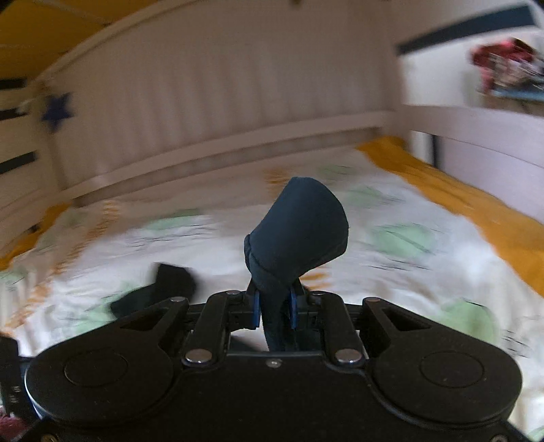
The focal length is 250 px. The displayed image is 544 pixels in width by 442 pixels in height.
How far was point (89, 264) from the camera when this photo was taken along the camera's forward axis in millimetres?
676

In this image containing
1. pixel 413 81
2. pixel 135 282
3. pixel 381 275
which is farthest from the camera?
pixel 413 81

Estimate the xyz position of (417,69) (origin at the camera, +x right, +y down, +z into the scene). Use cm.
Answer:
(60.6, -66.3, 81.6)

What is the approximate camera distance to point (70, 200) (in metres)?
1.096

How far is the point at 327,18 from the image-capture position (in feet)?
2.774

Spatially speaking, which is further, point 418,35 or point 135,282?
point 418,35

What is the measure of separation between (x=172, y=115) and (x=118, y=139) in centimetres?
31.9

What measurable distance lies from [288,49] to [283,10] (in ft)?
0.690

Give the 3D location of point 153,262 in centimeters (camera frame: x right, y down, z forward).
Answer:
(-31.5, 9.9, 59.3)

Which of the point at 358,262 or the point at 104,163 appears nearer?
the point at 358,262

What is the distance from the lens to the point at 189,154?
106.1cm

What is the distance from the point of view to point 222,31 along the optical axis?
865mm

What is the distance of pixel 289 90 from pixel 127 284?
951 millimetres

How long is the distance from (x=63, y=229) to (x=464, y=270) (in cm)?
144.2

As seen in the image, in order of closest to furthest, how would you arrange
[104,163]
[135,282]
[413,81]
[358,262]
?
[358,262] → [135,282] → [413,81] → [104,163]

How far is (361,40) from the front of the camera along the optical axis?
88.7 cm

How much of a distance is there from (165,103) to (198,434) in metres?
1.224

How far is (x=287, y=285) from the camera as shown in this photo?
10.8 cm

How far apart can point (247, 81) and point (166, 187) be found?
0.609 meters

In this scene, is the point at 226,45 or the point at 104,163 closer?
the point at 226,45

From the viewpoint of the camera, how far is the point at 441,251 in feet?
1.309

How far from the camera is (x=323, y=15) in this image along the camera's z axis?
83.8 cm

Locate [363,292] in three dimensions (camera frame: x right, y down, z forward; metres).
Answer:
(0.136, 0.108, 0.371)
